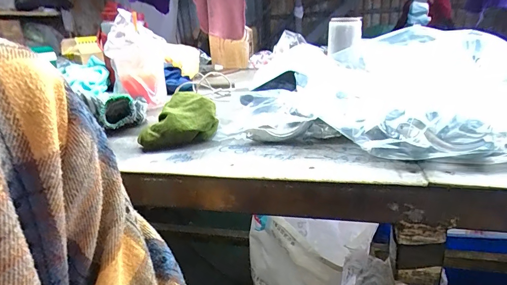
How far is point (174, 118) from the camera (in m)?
0.518
